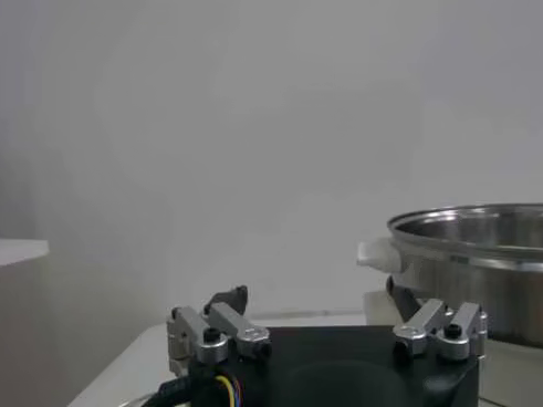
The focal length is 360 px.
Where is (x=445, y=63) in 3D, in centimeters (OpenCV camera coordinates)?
(31.9, -25.7, 64.2)

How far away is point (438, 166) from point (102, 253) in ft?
2.25

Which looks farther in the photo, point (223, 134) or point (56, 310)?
point (56, 310)

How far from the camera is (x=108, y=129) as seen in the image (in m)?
0.73

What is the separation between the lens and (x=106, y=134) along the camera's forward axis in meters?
0.73

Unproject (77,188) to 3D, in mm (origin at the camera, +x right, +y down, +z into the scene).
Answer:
(-380, -29, 748)

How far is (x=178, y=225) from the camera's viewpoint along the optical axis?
734mm

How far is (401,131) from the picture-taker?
66.5 cm

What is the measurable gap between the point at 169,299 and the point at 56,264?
0.24 meters

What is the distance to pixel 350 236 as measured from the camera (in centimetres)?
69.8

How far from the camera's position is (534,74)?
0.63 m

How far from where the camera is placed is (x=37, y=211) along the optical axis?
0.76 m

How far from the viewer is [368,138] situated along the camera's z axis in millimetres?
674

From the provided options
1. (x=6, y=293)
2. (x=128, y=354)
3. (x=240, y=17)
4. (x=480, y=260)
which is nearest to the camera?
(x=480, y=260)

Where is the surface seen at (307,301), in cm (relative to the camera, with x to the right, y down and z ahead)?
(7.4, 19.5, 72.2)

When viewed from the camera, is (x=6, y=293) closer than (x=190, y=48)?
No

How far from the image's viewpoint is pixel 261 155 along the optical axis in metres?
0.70

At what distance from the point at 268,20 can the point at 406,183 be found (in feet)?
1.30

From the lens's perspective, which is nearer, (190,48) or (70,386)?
(190,48)

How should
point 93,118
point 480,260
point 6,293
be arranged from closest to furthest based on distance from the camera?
1. point 480,260
2. point 93,118
3. point 6,293

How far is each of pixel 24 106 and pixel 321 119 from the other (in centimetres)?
57.5

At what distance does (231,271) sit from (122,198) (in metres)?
0.26

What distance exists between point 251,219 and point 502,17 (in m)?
0.59
